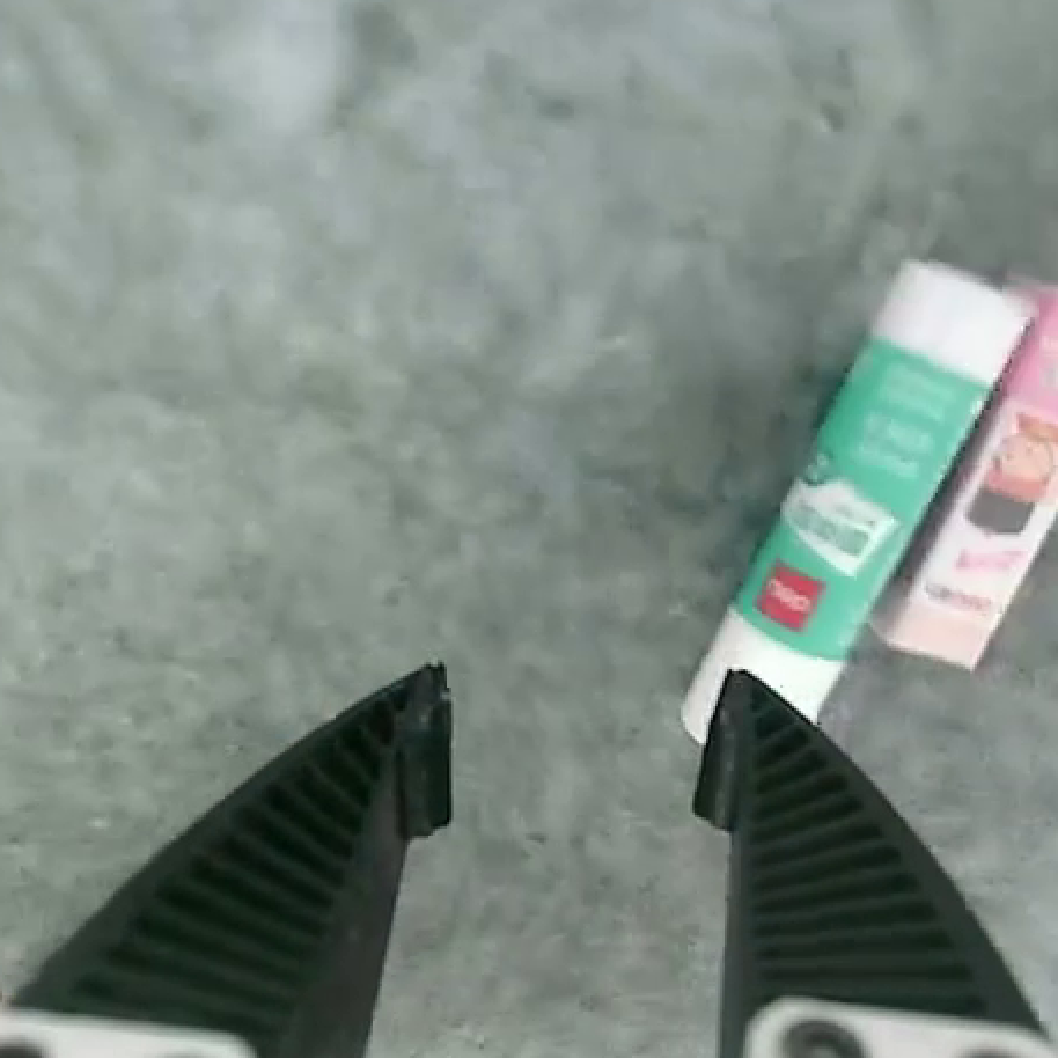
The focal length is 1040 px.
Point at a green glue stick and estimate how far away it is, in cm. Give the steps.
Position in the image: (929, 364)
Edges: (792, 486), (906, 544)
Size in the image = sqrt((906 - 792)^2 + (544 - 486)^2) = 128 px
Physical size ≈ 2.0 cm
Depth = focal length * physical size / size in the image = 1040 * 2.0 / 128 = 16.2 cm
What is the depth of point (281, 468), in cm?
17.3
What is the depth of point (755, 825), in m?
0.104
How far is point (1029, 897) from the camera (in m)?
0.206
